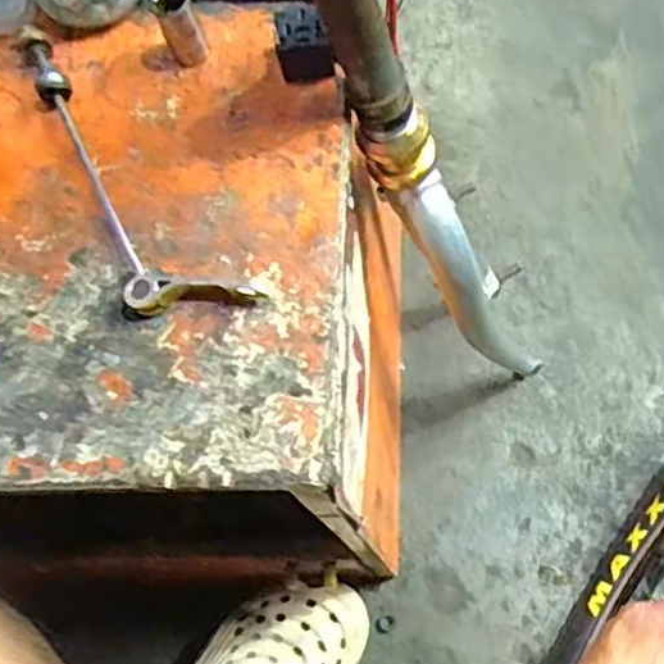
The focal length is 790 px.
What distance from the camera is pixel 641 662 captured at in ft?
1.420

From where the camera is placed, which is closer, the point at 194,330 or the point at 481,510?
the point at 194,330

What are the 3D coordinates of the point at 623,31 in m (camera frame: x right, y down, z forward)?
(0.386, -0.397, 1.011)

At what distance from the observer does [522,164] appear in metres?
0.964

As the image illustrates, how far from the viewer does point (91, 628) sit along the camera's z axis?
2.587 feet

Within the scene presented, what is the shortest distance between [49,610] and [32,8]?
52.2 centimetres

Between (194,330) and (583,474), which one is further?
(583,474)

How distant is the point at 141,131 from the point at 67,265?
0.087m

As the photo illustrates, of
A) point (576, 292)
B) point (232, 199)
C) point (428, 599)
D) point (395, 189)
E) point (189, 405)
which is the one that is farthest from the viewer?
point (576, 292)

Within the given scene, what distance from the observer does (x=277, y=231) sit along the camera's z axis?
1.373 ft

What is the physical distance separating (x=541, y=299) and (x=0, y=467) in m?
0.642

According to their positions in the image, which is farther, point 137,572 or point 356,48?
point 137,572

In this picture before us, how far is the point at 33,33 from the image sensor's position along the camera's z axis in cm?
47.0

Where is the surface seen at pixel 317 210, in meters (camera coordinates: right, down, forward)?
(-0.006, -0.063, 0.418)

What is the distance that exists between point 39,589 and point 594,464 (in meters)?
0.546

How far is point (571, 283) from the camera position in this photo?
35.06 inches

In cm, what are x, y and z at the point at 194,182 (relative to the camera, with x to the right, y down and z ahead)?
(-7.1, -7.9, 43.9)

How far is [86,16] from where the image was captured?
478 mm

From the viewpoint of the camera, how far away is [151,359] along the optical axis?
404mm

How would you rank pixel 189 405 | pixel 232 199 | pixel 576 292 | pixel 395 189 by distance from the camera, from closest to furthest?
pixel 189 405 → pixel 232 199 → pixel 395 189 → pixel 576 292

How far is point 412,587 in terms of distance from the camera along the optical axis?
31.31 inches

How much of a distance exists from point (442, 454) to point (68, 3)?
0.550 metres

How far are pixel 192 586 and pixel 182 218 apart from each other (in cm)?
51.6
